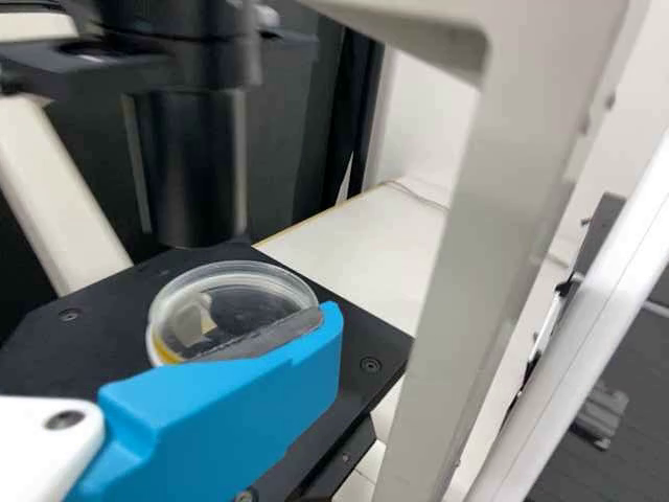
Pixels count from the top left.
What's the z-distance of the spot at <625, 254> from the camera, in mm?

183 mm

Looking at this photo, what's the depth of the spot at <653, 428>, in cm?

30.4 cm

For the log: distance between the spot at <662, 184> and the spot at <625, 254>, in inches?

1.1 in

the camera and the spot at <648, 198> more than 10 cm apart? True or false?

true

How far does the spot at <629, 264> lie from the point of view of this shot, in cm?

18.2 cm

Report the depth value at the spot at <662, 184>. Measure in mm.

174 mm

